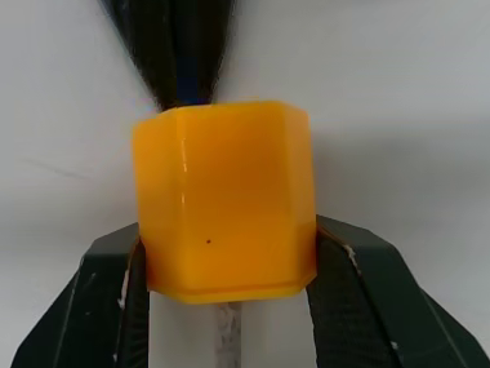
Quick check: width of the yellow-orange block at [223, 172]? Use cm. Number only.
3.1
